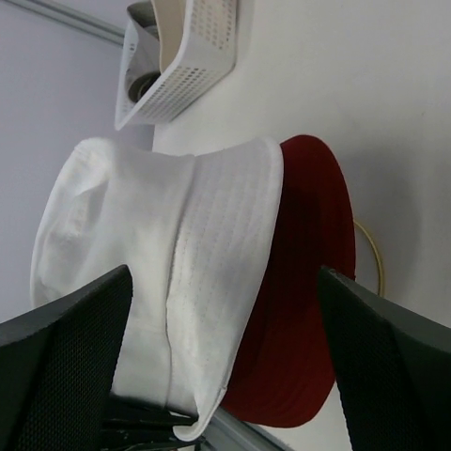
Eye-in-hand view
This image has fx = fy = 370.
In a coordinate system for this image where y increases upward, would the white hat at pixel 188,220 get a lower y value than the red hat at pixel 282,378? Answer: no
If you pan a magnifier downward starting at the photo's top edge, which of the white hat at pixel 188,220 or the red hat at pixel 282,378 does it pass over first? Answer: the white hat
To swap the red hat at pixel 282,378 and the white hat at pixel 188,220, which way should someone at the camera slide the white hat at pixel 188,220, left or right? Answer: right
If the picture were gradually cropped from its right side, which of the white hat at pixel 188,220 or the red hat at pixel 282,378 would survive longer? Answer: the white hat
